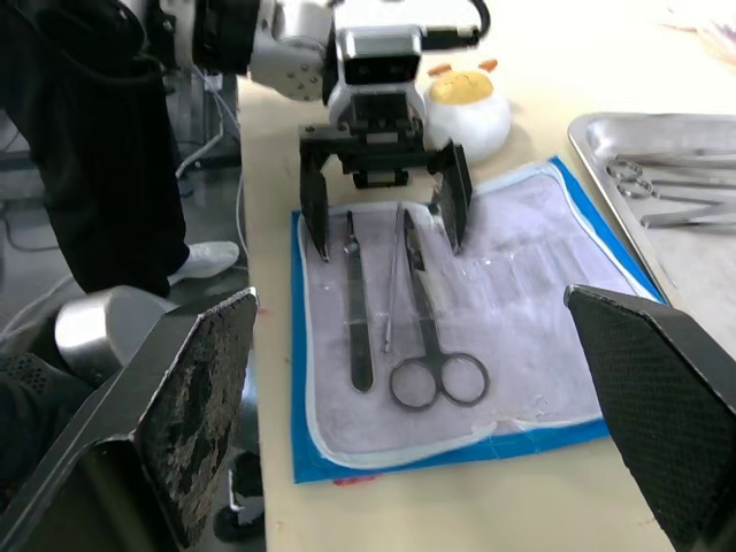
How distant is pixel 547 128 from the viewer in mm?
367

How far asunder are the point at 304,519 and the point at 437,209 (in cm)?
19.1

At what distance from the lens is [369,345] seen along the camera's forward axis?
0.219 meters

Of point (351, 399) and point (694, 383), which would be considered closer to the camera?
point (694, 383)

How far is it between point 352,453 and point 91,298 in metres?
0.304

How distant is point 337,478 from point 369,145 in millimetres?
197

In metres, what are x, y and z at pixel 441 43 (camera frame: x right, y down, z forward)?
(0.044, -0.137, 0.268)

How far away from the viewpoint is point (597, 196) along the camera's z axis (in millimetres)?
314

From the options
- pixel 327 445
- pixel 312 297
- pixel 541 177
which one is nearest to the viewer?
pixel 327 445

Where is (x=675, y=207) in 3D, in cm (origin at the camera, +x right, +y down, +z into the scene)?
(22.2, -4.6, 32.0)

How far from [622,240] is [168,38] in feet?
1.088

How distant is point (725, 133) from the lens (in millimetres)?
371

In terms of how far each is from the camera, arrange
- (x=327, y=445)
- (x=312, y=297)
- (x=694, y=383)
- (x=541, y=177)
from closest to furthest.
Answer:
(x=694, y=383), (x=327, y=445), (x=312, y=297), (x=541, y=177)

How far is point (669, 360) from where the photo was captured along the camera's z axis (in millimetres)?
68

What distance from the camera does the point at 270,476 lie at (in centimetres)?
18.3

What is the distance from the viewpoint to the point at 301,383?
20.9 centimetres

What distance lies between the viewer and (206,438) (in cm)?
7.2

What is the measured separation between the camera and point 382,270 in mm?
253

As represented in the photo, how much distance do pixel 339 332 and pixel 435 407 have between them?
0.059 metres

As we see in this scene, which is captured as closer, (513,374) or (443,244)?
(513,374)

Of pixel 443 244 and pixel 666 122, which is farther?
pixel 666 122

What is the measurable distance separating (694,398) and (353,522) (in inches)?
5.62

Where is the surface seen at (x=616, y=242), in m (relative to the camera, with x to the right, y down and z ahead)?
(0.150, -0.017, 0.269)
